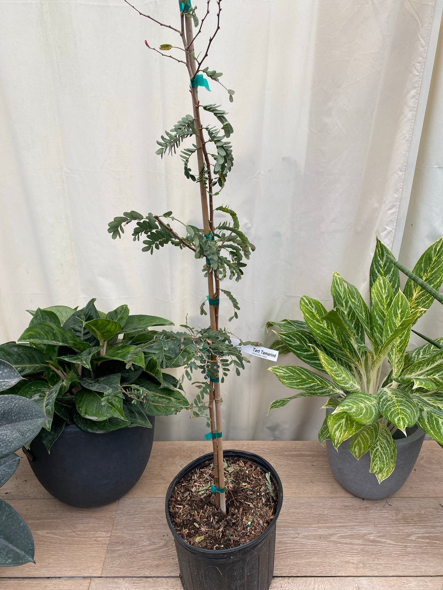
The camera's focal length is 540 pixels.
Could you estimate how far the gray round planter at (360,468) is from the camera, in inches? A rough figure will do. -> About 49in from the camera.
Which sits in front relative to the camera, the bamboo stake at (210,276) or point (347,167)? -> It looks like the bamboo stake at (210,276) is nearer.
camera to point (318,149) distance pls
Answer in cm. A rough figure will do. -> It's about 127cm away.
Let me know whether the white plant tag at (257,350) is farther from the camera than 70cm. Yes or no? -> Yes
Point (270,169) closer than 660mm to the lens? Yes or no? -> No
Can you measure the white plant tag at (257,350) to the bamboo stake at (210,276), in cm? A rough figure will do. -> They're about 36cm apart.
